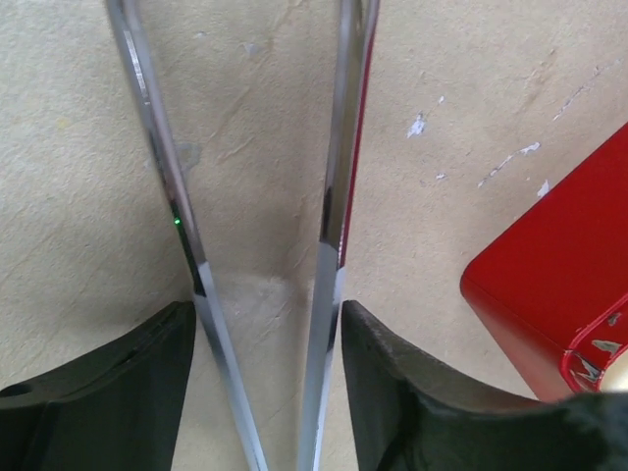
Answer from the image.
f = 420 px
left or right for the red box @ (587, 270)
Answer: right
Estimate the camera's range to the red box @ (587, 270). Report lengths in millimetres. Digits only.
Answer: 146
